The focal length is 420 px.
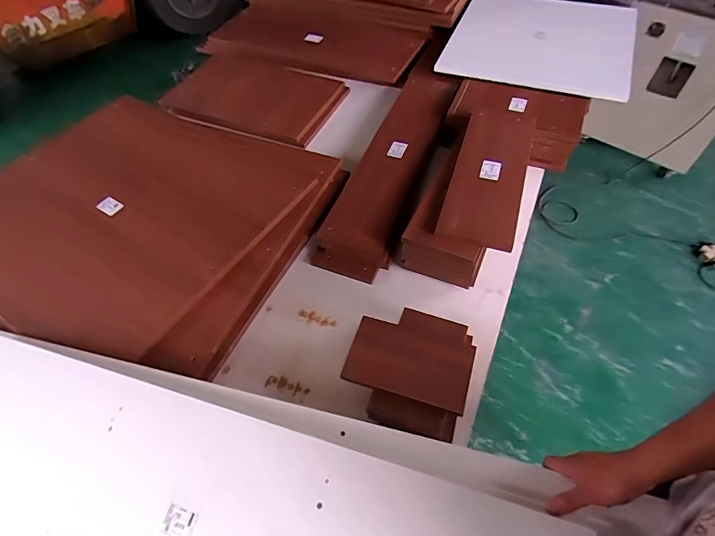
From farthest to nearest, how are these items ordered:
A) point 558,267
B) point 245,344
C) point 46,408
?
1. point 558,267
2. point 245,344
3. point 46,408

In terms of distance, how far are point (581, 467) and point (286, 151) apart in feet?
3.149

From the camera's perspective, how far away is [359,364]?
0.790 m

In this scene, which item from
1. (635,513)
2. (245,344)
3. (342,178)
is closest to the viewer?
(635,513)

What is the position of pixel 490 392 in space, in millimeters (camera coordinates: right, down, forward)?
(482, 453, 1526)

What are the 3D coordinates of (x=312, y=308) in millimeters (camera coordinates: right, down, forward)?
(-101, 93, 954)

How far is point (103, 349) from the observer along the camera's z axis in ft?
2.786

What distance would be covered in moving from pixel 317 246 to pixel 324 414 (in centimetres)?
44.8

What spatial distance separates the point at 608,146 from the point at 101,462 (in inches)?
108.33

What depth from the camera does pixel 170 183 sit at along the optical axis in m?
1.090

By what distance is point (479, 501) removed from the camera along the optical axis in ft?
1.902

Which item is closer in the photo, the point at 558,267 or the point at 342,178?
the point at 342,178

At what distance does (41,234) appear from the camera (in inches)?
41.06

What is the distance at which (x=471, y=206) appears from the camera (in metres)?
1.435

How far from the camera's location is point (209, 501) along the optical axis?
1.986 ft

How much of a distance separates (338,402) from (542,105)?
1128 mm

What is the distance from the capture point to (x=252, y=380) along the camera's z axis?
861 mm

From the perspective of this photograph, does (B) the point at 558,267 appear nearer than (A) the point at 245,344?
No

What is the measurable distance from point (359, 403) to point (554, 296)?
1.326 meters

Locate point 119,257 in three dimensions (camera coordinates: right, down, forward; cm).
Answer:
(-56.2, -2.6, 99.3)

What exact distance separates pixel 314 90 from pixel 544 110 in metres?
0.795

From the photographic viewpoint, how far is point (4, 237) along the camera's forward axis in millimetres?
1031

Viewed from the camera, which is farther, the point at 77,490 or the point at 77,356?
the point at 77,356
